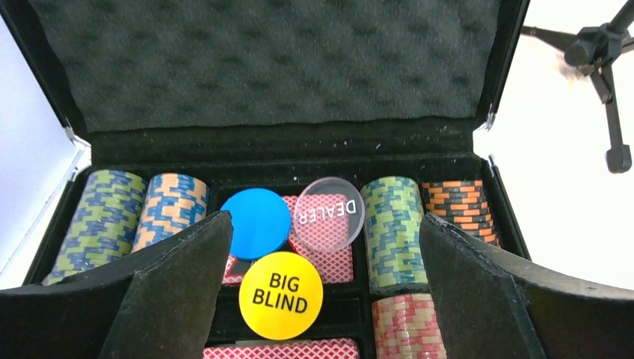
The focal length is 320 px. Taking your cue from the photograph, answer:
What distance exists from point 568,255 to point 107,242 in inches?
11.97

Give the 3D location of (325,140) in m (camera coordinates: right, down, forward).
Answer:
(0.002, -0.027, 0.231)

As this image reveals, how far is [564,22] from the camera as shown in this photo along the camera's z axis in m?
0.363

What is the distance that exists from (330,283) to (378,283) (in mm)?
34

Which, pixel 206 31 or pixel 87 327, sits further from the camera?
pixel 206 31

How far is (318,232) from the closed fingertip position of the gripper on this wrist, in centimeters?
6.4

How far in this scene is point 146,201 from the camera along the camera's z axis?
0.203 meters

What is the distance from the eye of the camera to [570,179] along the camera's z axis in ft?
0.842

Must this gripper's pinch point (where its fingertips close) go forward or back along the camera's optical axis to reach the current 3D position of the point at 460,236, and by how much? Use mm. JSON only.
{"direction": "back", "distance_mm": 39}

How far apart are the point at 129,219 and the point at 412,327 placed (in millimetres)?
180

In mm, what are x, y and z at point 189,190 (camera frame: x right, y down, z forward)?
(-86, 7, 209)

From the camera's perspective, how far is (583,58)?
0.288 m

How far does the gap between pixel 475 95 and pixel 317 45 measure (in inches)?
4.49

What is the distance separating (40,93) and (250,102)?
202 mm

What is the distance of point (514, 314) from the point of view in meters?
0.073

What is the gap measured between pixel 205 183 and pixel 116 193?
5.5 centimetres

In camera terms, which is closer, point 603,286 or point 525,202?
point 603,286

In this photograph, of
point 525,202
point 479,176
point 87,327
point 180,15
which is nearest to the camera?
point 87,327

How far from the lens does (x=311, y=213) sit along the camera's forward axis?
0.218 metres

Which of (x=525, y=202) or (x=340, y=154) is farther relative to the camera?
(x=525, y=202)

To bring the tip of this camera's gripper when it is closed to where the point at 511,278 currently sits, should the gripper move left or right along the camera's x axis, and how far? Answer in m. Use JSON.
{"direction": "right", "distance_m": 0.045}

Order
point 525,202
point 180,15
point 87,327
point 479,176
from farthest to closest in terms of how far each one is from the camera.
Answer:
point 525,202, point 479,176, point 180,15, point 87,327

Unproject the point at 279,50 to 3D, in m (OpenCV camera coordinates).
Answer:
(-0.027, -0.083, 0.207)

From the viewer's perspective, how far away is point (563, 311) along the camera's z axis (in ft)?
0.192

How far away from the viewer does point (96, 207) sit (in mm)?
199

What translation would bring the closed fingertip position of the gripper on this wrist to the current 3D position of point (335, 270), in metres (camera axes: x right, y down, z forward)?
(0.008, 0.038, 0.053)

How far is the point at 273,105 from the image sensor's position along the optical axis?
0.228 metres
